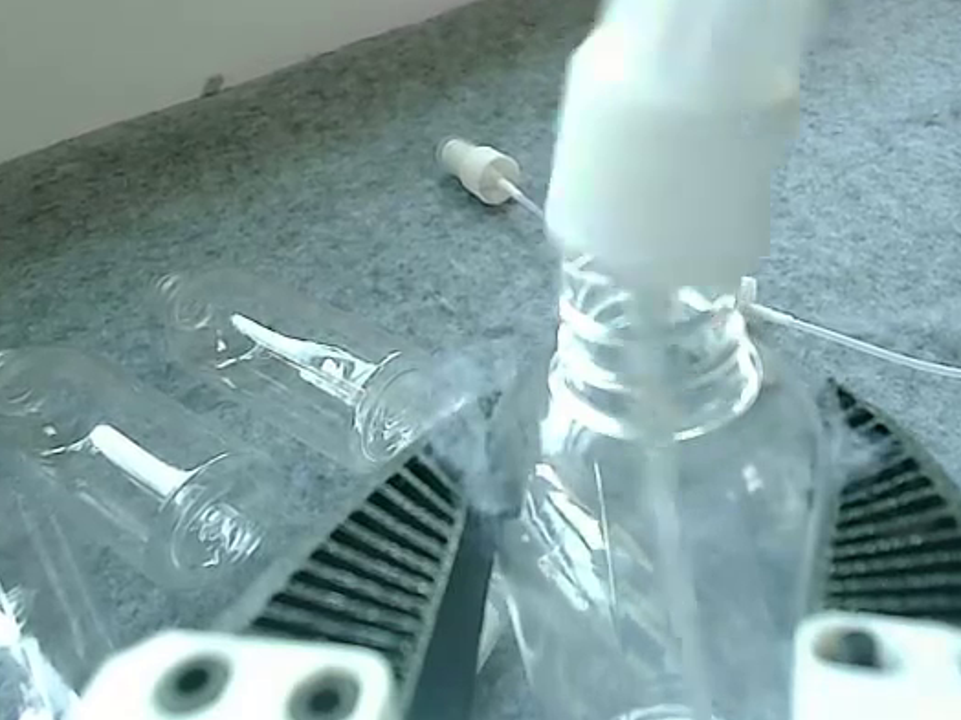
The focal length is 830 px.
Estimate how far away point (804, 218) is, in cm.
39.7
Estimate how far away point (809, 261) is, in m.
0.37
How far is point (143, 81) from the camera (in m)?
0.45
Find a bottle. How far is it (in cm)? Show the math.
Position in the image: (158, 488)
Endpoints: (77, 519), (160, 394)
Size in the image = √((160 − 77)² + (519 − 394)²) = 150 px
Physical size ≈ 5.3 cm
Depth = focal length × physical size ÷ size in the image = 830 × 5.3 ÷ 150 = 29.3 cm
